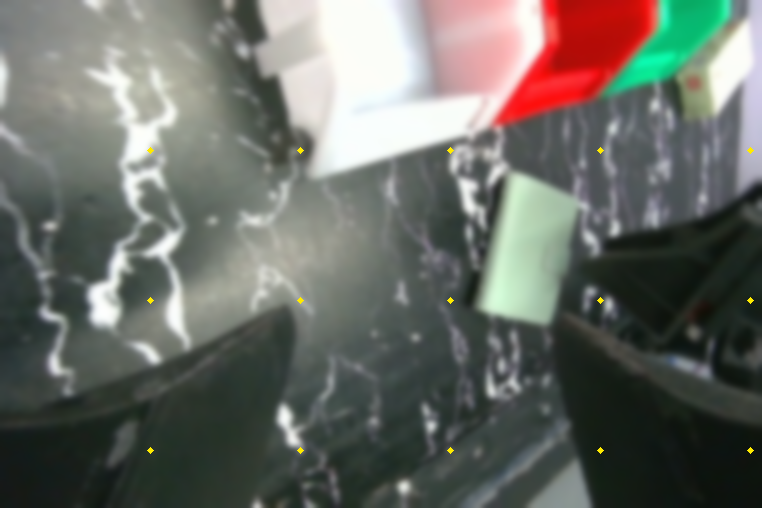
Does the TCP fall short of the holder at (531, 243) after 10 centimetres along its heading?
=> Yes
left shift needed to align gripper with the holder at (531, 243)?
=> No
